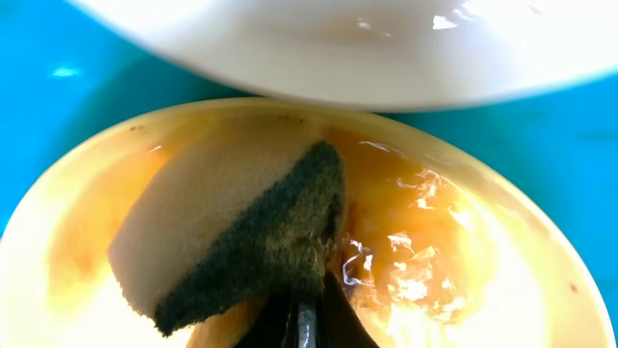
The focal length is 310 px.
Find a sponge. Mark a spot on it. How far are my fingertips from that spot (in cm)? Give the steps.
Where the fingertips would meet: at (305, 287), depth ≈ 9.5 cm
Sponge: at (226, 240), depth ≈ 8.7 cm
Forward = object depth − fingertip depth = 8.7 − 9.5 = -0.8 cm
Right of the fingertips ≈ -2.2 cm
Down from the fingertips ≈ -1.6 cm
Distance = √(forward² + right² + down²) = √((-0.8)² + (-2.2)² + (-1.6)²) = 2.8 cm
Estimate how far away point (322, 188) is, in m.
0.09
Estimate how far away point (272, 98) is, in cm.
9.1
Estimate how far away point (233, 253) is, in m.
0.09
